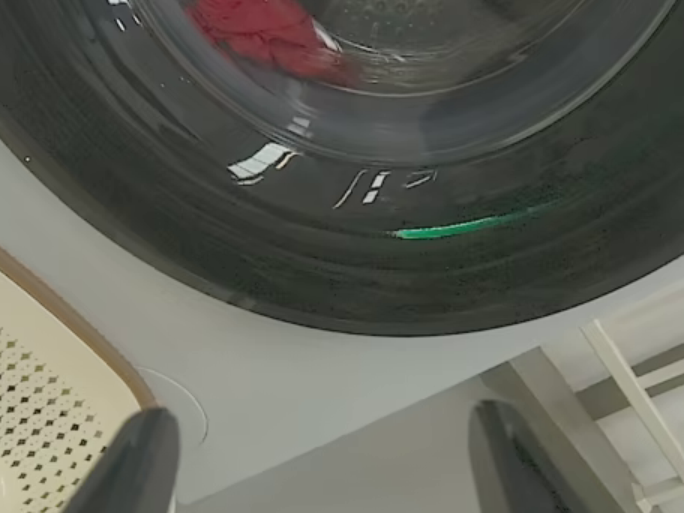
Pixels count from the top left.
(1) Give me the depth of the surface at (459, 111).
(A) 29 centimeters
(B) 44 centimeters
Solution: (B) 44 centimeters
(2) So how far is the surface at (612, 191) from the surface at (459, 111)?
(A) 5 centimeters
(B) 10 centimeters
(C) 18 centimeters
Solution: (B) 10 centimeters
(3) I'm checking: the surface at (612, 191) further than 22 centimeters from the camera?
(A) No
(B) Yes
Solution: (B) Yes
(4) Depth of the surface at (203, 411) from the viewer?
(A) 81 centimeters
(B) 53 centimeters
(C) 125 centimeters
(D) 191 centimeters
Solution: (B) 53 centimeters
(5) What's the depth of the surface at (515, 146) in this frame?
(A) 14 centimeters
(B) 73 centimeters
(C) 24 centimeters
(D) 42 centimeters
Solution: (D) 42 centimeters
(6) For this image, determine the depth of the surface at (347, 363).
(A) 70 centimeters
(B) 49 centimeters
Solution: (B) 49 centimeters
